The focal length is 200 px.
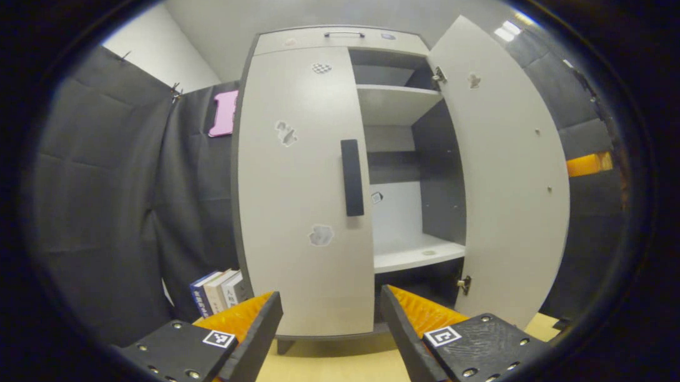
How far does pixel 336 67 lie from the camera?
39.4 cm

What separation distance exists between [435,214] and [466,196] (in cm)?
18.1

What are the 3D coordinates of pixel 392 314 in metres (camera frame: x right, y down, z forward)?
(0.035, 0.091, 0.103)

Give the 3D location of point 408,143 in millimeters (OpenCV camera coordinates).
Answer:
(248, -195, 670)

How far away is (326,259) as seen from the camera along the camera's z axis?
1.179 feet

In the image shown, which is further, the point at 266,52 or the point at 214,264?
the point at 214,264

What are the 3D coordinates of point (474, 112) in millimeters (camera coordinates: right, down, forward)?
(287, -190, 320)

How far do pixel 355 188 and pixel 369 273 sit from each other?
0.194 m

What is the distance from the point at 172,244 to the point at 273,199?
2.902ft

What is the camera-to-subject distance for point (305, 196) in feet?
1.198

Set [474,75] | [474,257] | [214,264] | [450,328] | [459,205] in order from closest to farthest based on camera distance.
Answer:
[450,328] < [474,75] < [474,257] < [459,205] < [214,264]

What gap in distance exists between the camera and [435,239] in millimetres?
532

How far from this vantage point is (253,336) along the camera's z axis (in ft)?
0.229

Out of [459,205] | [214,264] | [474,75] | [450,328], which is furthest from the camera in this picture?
[214,264]

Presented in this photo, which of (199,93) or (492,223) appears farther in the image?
(199,93)

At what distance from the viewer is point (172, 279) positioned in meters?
0.701

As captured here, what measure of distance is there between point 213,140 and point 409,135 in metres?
0.926

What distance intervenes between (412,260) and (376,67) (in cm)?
62.1

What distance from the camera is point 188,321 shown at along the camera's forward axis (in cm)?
69.5

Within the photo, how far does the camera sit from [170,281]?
693mm

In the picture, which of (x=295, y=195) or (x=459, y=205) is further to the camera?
(x=459, y=205)

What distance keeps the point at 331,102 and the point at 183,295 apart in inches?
50.30

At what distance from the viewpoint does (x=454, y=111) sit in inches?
15.35
